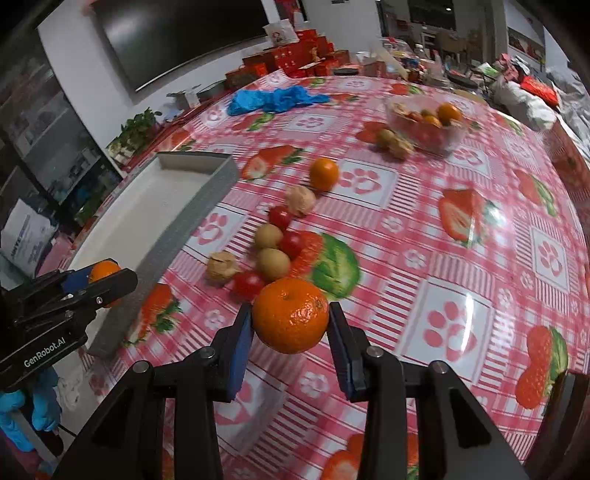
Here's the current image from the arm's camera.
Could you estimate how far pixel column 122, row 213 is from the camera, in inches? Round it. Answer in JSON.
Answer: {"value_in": 13}
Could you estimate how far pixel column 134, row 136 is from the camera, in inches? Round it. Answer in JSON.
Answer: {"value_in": 49}
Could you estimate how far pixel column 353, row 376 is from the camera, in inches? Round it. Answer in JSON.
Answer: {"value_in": 3}
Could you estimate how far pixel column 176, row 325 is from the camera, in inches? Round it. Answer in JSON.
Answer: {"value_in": 7}
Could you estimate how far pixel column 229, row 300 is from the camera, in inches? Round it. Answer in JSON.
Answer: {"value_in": 7}
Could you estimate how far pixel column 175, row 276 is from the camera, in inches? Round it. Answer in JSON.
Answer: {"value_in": 9}
